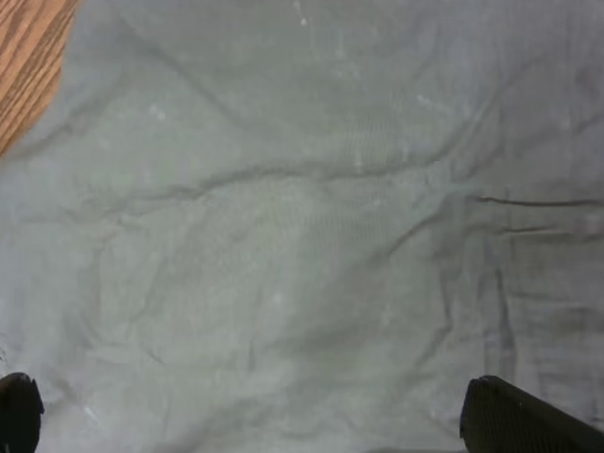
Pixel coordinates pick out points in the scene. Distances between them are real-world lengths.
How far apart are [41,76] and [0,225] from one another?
0.384 feet

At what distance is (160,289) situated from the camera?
277 millimetres

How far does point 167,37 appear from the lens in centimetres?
24.0

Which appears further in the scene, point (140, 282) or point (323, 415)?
point (140, 282)

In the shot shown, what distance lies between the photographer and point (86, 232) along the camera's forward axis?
0.286 metres

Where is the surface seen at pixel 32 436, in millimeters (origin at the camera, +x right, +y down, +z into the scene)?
(-55, 43, 87)

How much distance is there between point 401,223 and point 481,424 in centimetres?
13.6

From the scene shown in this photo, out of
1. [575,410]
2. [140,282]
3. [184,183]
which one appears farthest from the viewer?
[140,282]

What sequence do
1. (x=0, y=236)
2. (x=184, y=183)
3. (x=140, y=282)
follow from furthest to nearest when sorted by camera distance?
(x=0, y=236) → (x=140, y=282) → (x=184, y=183)

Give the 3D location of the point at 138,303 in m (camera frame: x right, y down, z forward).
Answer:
(-0.107, 0.050, 0.285)

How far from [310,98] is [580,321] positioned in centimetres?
15.6

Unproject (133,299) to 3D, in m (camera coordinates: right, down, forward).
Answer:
(-0.110, 0.047, 0.285)

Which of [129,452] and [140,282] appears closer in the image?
[140,282]

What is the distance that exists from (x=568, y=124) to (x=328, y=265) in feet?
0.393

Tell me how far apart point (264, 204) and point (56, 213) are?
153 mm

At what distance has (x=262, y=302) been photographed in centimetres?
25.6

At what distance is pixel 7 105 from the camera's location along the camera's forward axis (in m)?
0.286

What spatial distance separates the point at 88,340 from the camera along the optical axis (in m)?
0.306

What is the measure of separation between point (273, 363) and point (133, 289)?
4.03 inches

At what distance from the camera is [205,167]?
250mm

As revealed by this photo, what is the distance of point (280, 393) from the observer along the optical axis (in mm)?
264

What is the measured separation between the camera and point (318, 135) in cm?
22.6

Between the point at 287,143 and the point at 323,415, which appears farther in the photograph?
the point at 323,415
